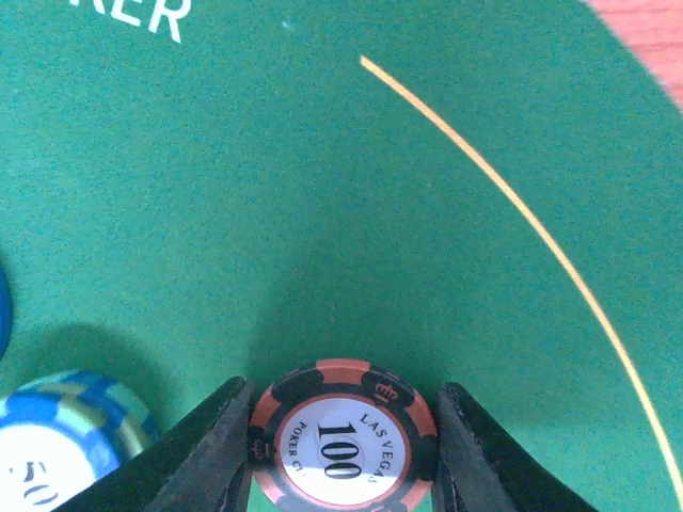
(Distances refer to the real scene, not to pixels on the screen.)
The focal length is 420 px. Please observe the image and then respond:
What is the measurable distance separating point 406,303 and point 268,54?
0.062 m

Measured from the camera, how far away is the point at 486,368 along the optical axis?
0.315 feet

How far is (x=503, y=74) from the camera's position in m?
0.088

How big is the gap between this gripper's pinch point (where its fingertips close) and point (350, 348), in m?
0.012

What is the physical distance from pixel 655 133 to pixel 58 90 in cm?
13.0

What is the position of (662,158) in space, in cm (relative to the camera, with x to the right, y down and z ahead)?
(6.8, -2.1, 8.8)

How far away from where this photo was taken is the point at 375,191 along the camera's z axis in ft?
0.301

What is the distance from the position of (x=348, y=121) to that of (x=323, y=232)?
0.081 ft

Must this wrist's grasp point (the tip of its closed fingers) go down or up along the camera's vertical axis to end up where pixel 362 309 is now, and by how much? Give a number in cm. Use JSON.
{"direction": "up", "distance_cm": 2.1}

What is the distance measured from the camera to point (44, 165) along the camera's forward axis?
0.094m

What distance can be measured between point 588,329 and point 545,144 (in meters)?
0.043

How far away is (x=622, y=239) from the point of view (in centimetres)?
9.1

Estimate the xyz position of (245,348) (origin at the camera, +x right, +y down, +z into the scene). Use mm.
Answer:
(-22, 22, 97)

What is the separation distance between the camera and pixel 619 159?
8.9 centimetres

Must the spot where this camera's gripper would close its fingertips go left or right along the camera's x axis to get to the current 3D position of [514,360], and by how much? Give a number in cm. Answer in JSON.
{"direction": "right", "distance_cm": 3.9}

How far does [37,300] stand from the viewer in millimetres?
98

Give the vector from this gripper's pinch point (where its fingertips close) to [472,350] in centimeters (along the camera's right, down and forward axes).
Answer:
(2.9, -1.2, 0.0)

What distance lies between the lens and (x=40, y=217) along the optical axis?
0.095m

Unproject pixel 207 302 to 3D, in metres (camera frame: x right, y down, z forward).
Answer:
(-0.031, 0.011, 0.096)

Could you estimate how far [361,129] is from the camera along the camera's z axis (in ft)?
0.296

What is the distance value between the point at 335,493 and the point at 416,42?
3.69 inches

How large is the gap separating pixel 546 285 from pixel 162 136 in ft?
0.301
